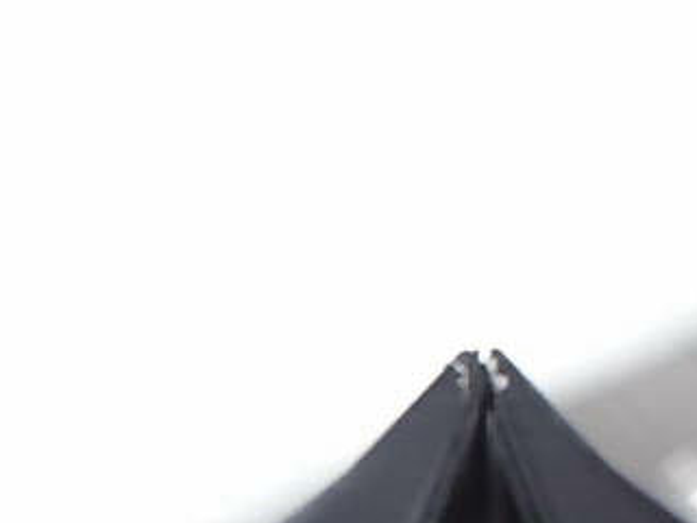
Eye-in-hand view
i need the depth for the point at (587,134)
84.2 centimeters.
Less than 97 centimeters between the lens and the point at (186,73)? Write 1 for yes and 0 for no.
1
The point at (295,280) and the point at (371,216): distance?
8.3 centimeters.
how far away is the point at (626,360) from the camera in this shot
89.9 centimeters.
